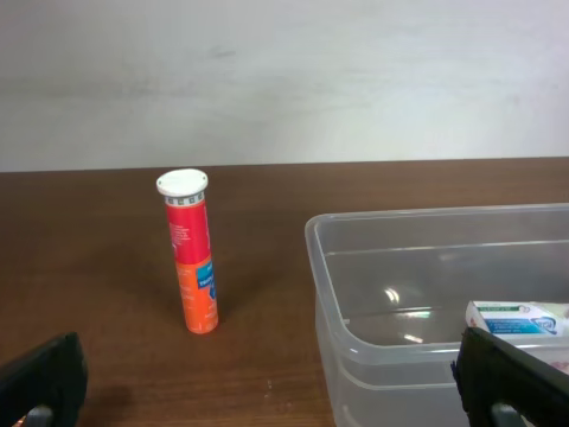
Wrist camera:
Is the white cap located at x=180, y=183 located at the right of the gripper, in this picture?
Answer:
No
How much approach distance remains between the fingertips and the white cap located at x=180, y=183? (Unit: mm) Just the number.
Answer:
175
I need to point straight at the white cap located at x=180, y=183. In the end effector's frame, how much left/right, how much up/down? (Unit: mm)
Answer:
left: 64, then down: 24
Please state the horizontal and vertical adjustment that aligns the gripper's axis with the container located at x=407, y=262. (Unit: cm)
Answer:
right: 10.9, then down: 10.2
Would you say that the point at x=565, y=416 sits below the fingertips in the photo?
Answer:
Yes
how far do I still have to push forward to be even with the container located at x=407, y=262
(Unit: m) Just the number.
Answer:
0.196
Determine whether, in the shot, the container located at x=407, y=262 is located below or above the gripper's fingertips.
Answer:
Above
